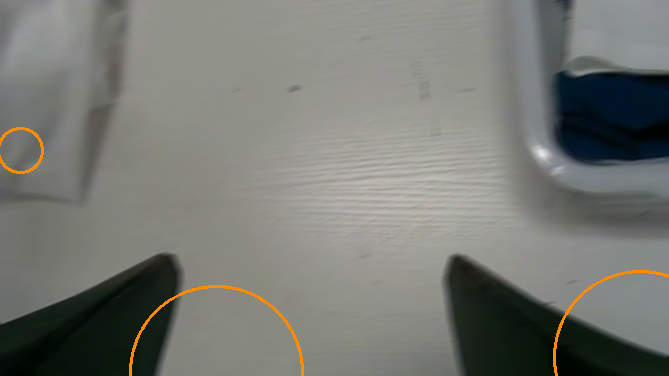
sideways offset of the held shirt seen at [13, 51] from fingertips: left by 28.3 cm
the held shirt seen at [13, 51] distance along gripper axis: 30.9 cm
